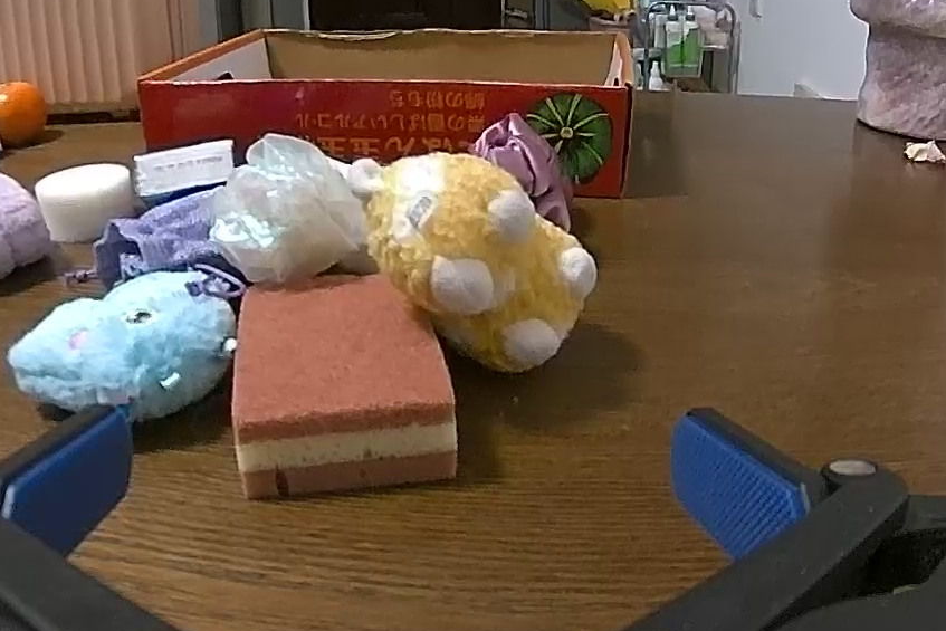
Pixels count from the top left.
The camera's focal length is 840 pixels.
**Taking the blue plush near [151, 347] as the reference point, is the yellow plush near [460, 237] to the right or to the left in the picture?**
right

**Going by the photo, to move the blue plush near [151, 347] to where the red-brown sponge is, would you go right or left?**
right

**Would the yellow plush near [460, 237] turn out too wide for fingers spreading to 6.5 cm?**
No

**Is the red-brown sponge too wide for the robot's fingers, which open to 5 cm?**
Yes

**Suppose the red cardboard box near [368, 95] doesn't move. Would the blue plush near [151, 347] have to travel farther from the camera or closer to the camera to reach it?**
farther

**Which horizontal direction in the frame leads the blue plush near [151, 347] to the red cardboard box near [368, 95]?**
right

